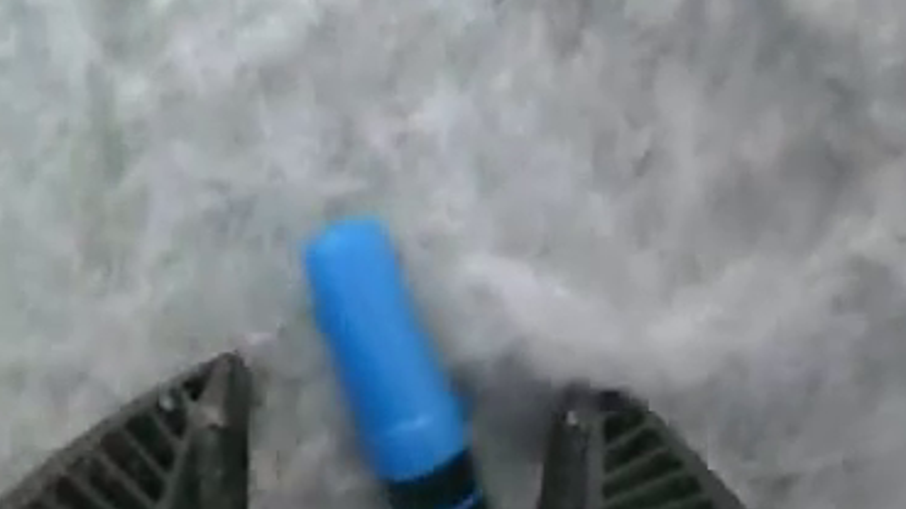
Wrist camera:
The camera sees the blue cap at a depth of 12 centimeters.
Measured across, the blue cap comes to 1 centimeter.
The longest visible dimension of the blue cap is 3 centimeters.
